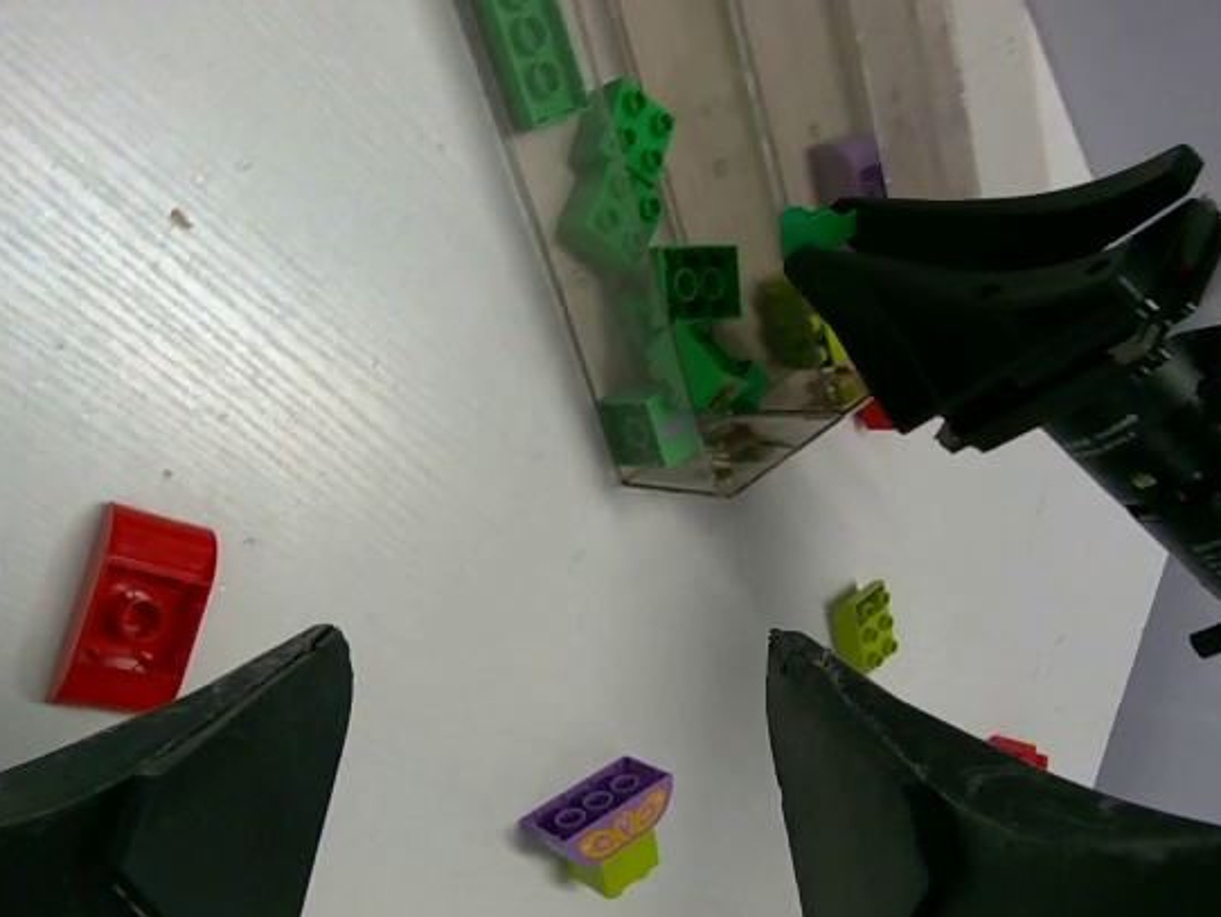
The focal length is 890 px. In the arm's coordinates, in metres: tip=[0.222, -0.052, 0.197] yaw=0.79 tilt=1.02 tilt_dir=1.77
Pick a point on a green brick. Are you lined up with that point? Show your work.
Green brick: at (526, 34)
Spot straight below the gripper: (214, 563)
Gap right in the image ≈ 0.110 m
Gap up in the image ≈ 0.184 m
Image right, in the arm's axes = (cos(yaw), sin(yaw)) = (cos(0.79), sin(0.79)) = (0.704, 0.710)
Image up, in the arm's axes = (-sin(yaw), cos(yaw)) = (-0.710, 0.704)
Move = gap right × image right + gap up × image up = 0.110 × (0.704, 0.710) + 0.184 × (-0.710, 0.704) = (-0.053, 0.208) m
New position = tip + move = (0.222, -0.052) + (-0.053, 0.208) = (0.169, 0.156) m
Distance to move = √((-0.053)² + 0.208²) = 0.215 m
Lined up (within 0.02 m)? 0.215 ≥ 0.02, so no
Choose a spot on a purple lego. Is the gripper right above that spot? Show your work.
Purple lego: at (616, 805)
Spot straight below the gripper: (214, 563)
Gap right in the image ≈ 0.167 m
Gap up in the image ≈ -0.120 m
Image right, in the arm's axes = (cos(yaw), sin(yaw)) = (cos(0.79), sin(0.79)) = (0.704, 0.710)
Image up, in the arm's axes = (-sin(yaw), cos(yaw)) = (-0.710, 0.704)
Move = gap right × image right + gap up × image up = 0.167 × (0.704, 0.710) + (-0.120) × (-0.710, 0.704) = (0.203, 0.034) m
New position = tip + move = (0.222, -0.052) + (0.203, 0.034) = (0.425, -0.018) m
Distance to move = √(0.203² + 0.034²) = 0.206 m
Lined up (within 0.02 m)? 0.206 ≥ 0.02, so no
